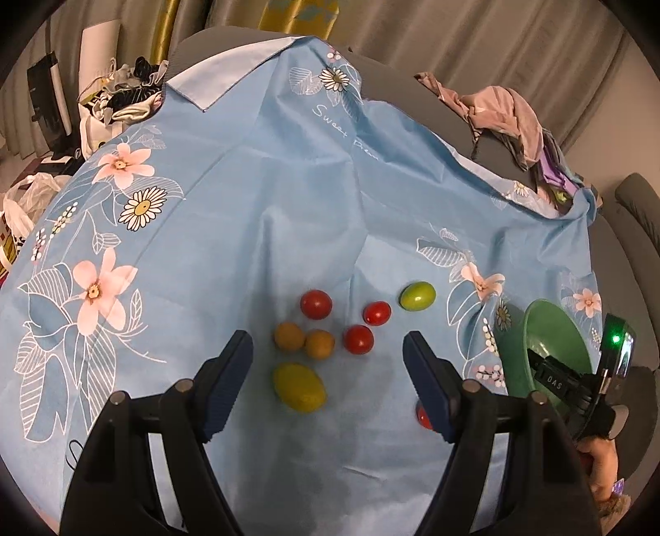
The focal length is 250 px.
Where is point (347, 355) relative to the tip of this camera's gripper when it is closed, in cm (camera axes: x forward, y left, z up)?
(9.3, -1.5, -4.4)

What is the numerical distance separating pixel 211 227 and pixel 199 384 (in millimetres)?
217

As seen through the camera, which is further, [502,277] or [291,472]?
[502,277]

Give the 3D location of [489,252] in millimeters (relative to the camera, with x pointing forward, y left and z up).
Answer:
(429, -314, 36)

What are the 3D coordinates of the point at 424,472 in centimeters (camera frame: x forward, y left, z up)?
(16.0, -8.4, -18.1)

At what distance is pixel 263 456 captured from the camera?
0.145 metres

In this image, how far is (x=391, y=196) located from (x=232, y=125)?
1.028 ft

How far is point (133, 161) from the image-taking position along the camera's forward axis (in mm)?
252

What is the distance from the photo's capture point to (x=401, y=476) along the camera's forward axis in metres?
0.154

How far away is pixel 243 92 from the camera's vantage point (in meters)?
0.375

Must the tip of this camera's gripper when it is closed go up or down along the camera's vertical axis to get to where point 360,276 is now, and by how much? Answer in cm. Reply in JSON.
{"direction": "up", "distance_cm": 2.8}

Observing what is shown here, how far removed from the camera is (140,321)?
16.9 cm

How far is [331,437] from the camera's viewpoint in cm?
17.2

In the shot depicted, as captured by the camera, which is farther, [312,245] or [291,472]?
[312,245]

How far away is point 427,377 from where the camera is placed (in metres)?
0.082

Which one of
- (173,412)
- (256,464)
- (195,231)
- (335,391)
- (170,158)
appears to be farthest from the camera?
(170,158)

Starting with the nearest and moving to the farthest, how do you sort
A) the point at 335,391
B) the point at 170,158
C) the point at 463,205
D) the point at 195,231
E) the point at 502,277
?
the point at 335,391
the point at 195,231
the point at 170,158
the point at 502,277
the point at 463,205

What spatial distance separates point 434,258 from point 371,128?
30.0 cm

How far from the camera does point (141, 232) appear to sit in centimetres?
21.2

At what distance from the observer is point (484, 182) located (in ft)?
1.698

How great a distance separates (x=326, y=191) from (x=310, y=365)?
21.5cm

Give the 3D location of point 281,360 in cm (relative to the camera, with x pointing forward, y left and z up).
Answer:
(19.7, 4.1, -7.5)

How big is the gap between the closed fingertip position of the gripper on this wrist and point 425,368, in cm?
5.8

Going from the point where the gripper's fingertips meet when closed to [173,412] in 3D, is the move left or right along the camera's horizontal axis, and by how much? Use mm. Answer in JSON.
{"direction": "left", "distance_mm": 46}

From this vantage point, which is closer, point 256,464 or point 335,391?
point 256,464

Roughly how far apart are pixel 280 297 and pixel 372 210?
8.04 inches

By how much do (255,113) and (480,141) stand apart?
53.8 centimetres
